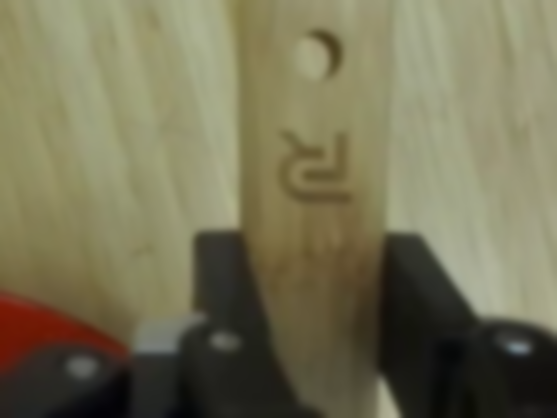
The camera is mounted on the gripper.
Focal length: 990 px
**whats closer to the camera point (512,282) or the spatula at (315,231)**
The spatula at (315,231), it seems.

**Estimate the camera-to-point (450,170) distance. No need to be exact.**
Somewhere near 367 millimeters.

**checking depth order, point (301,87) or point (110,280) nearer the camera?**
Point (301,87), it seems.

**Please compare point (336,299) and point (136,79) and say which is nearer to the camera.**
That would be point (336,299).

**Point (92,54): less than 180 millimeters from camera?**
No

